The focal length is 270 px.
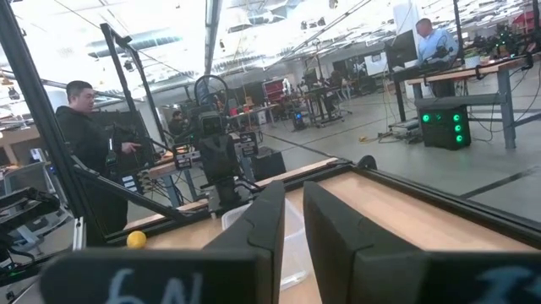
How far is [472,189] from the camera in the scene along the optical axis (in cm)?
219.1

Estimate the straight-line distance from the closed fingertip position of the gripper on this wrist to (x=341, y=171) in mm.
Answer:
729

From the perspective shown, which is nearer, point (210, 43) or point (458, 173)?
point (458, 173)

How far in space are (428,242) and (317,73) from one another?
15.718 feet

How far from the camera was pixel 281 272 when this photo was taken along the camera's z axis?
0.43m

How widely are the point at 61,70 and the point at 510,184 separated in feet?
17.27

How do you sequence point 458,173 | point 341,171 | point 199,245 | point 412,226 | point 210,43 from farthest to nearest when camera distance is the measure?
point 210,43, point 458,173, point 341,171, point 199,245, point 412,226

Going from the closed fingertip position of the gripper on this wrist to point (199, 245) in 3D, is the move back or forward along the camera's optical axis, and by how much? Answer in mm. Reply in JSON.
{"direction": "forward", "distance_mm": 498}

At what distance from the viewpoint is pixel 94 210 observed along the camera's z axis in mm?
685

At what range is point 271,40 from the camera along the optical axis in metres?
4.77

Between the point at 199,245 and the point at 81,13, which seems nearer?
the point at 199,245

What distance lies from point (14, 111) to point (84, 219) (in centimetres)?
355.9

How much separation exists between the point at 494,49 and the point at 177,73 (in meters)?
4.29

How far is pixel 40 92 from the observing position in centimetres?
61.8

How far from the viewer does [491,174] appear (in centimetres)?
234.9

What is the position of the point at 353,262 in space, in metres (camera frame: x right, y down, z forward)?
(0.018, 0.025, 0.060)

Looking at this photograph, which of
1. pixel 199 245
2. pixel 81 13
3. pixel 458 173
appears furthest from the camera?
pixel 81 13

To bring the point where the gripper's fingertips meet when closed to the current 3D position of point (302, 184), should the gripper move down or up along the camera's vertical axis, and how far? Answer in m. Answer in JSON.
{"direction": "down", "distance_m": 0.079}

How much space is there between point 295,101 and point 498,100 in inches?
114.09

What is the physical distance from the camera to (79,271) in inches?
1.36

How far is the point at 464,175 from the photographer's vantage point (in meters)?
2.48

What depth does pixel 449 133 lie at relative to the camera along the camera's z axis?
3150 mm

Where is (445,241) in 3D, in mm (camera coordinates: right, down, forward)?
(260, 135, 404)

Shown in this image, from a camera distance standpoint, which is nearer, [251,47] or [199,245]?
[199,245]

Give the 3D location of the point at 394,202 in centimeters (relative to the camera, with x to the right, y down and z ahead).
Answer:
(25.5, 10.7, 56.2)

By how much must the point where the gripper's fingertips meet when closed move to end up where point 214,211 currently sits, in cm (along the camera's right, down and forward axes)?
(-15.7, 14.2, 61.1)

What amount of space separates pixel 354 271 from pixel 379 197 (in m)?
0.59
